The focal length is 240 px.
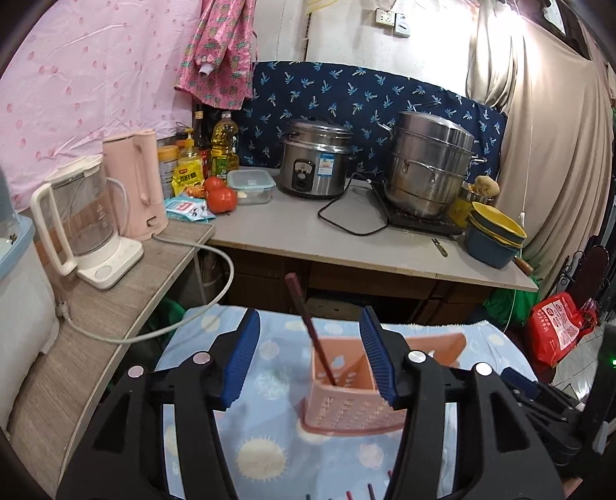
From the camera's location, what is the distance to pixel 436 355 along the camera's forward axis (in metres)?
0.252

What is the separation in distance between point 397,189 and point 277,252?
1.452 ft

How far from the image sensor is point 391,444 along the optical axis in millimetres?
225

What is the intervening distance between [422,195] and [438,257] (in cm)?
19.8

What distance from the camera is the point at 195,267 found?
0.577 metres

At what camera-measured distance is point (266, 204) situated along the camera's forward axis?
738mm

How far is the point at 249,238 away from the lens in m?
0.568

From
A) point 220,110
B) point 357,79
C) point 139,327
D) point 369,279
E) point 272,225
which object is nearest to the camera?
point 139,327

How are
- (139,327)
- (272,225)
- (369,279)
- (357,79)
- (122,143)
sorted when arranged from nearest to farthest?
(139,327), (122,143), (272,225), (369,279), (357,79)

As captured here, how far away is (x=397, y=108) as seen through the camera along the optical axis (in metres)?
0.824

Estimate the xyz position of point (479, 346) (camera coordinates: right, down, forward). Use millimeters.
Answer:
(356, 202, 368)

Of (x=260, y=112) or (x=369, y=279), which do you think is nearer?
(x=369, y=279)

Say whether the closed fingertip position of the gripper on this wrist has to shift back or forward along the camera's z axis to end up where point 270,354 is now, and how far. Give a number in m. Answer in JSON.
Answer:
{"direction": "forward", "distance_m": 0.196}

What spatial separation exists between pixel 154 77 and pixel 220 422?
1.015 meters

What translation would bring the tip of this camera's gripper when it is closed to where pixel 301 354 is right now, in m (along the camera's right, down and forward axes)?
(-0.010, 0.123, 0.201)

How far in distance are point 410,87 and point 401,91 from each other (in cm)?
5.0

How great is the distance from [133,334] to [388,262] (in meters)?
0.549

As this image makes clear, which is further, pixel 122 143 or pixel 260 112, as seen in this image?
pixel 260 112

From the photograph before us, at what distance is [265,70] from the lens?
790 millimetres

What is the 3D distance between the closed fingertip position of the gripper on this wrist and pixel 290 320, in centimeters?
28.3

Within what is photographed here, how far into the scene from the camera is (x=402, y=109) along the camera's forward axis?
82.2cm

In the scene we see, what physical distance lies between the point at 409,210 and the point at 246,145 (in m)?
0.797

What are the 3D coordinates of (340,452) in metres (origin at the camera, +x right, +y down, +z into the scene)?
(0.041, 0.262, 0.220)

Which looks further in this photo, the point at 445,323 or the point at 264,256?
the point at 445,323

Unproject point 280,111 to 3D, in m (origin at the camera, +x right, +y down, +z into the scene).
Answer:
(-0.120, -0.599, 0.901)

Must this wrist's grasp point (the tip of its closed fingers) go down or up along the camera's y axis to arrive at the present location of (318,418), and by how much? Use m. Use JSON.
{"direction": "down", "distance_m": 0.160}

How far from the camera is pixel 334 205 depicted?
801 millimetres
